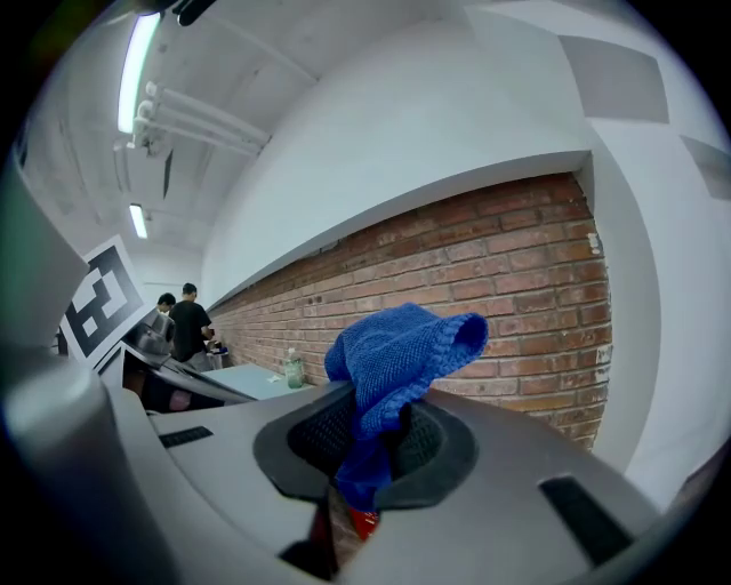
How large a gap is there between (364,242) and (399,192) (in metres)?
0.269

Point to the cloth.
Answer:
[400,342]

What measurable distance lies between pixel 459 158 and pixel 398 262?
0.369 m

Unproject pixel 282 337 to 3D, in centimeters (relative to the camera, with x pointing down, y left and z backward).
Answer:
(28.2, 55.8, -100.6)

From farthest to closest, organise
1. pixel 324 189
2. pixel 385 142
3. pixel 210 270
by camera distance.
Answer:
pixel 210 270
pixel 324 189
pixel 385 142

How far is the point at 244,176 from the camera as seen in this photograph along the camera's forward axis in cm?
136.3

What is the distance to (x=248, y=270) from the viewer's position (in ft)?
3.400

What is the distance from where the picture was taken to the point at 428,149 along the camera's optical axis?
390 millimetres

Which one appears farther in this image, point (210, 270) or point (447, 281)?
point (210, 270)

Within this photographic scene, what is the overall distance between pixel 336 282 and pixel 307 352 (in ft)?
1.365

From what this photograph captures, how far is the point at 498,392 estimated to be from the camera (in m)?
0.394

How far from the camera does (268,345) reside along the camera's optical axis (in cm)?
112.2

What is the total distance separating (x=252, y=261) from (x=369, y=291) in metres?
0.861

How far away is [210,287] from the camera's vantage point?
2018 mm

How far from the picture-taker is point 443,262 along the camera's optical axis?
1.671ft

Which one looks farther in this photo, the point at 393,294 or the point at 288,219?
the point at 288,219

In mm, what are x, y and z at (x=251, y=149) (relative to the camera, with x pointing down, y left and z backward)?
(-1384, 1142, -1169)

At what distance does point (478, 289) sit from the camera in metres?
0.451
